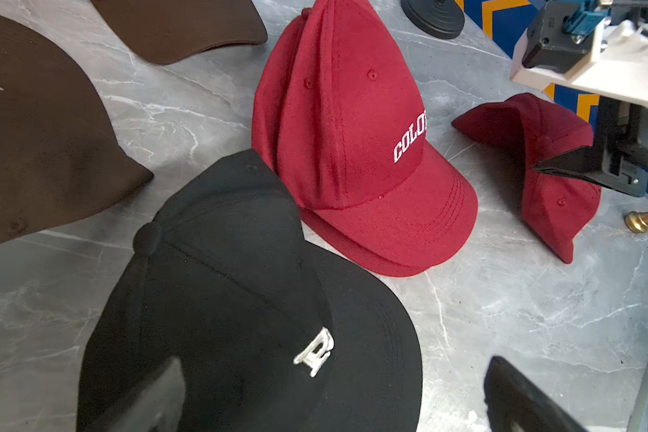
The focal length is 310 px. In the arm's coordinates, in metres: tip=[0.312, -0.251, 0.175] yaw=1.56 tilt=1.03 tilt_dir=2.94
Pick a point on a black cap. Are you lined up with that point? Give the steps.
Black cap: at (290, 335)
Spot straight below the gripper: (287, 383)
Error right in the image ~ -0.003 m
Error up in the image ~ 0.020 m
Image right, in the arm's axes = (cos(yaw), sin(yaw)) = (cos(1.56), sin(1.56)) = (0.011, 1.000)
Image up, in the arm's axes = (-sin(yaw), cos(yaw)) = (-1.000, 0.011)
Move = error right * image right + error up * image up = -0.003 * (0.011, 1.000) + 0.020 * (-1.000, 0.011) = (-0.020, -0.003) m
New position = tip + move = (0.312, -0.251) + (-0.020, -0.003) = (0.292, -0.254) m
Length of the move = sqrt((-0.020)**2 + (-0.003)**2) = 0.02022 m
Lined up (within 0.02 m)? 0.02022 >= 0.02, so no
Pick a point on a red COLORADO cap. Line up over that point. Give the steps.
Red COLORADO cap: at (339, 118)
Spot straight below the gripper: (287, 383)
Error right in the image ~ 0.019 m
Error up in the image ~ 0.158 m
Image right, in the arm's axes = (cos(yaw), sin(yaw)) = (cos(1.56), sin(1.56)) = (0.011, 1.000)
Image up, in the arm's axes = (-sin(yaw), cos(yaw)) = (-1.000, 0.011)
Move = error right * image right + error up * image up = 0.019 * (0.011, 1.000) + 0.158 * (-1.000, 0.011) = (-0.158, 0.021) m
New position = tip + move = (0.312, -0.251) + (-0.158, 0.021) = (0.154, -0.230) m
Length of the move = sqrt((-0.158)**2 + 0.021**2) = 0.159 m
Lined up before the move (within 0.02 m)? 0.159 >= 0.02, so no
